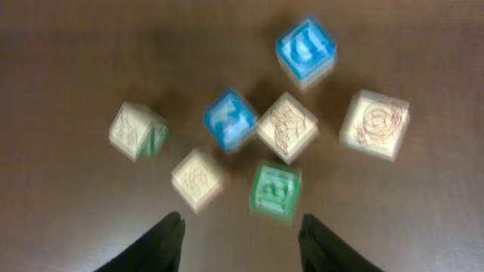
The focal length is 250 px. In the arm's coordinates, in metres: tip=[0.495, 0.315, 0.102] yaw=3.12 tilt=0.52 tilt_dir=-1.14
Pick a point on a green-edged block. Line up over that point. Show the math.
Green-edged block: pixel (276, 190)
Where the gripper would land: (267, 190)
Error right in the picture ~ 0.006 m
Error up in the picture ~ 0.000 m
Picture right, in the arm's axes = (cos(yaw), sin(yaw)) = (cos(3.12), sin(3.12)) = (-1.000, 0.022)
Picture up, in the arm's axes = (-sin(yaw), cos(yaw)) = (-0.022, -1.000)
Move = error right * picture right + error up * picture up = 0.006 * (-1.000, 0.022) + 0.000 * (-0.022, -1.000) = (-0.006, 0.000) m
Goal = tip + move = (0.495, 0.315) + (-0.006, 0.000) = (0.489, 0.315) m
Length of the move = sqrt((-0.006)**2 + 0.000**2) = 0.006 m
Lined up before the move (within 0.02 m)? 0.006 < 0.02, so yes
